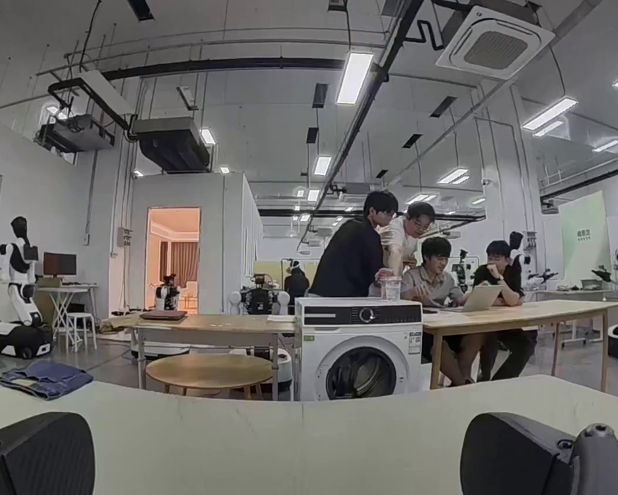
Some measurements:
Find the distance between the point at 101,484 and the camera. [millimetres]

~404 millimetres.

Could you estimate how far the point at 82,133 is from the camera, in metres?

~4.525 metres.

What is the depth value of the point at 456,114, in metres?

~7.973 metres.

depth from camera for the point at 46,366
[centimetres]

~85.5 centimetres.

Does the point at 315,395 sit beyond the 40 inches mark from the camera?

Yep.

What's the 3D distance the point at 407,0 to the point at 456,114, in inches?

~234.1 inches.

